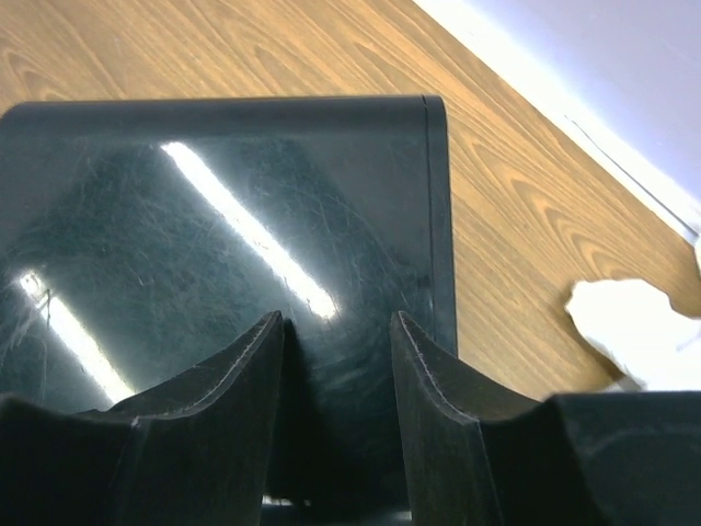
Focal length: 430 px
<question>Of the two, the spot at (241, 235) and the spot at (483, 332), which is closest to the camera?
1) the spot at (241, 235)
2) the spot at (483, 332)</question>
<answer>1) the spot at (241, 235)</answer>
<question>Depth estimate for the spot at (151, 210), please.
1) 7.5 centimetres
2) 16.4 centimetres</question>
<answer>2) 16.4 centimetres</answer>
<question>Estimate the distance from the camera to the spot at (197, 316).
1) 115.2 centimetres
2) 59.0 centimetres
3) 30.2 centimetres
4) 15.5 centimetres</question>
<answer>4) 15.5 centimetres</answer>
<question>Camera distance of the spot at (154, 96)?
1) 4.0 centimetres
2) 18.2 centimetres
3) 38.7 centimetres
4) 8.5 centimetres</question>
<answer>3) 38.7 centimetres</answer>
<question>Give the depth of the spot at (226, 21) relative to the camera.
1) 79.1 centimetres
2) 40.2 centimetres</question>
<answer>2) 40.2 centimetres</answer>
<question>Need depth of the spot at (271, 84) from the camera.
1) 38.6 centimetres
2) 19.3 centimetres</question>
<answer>1) 38.6 centimetres</answer>
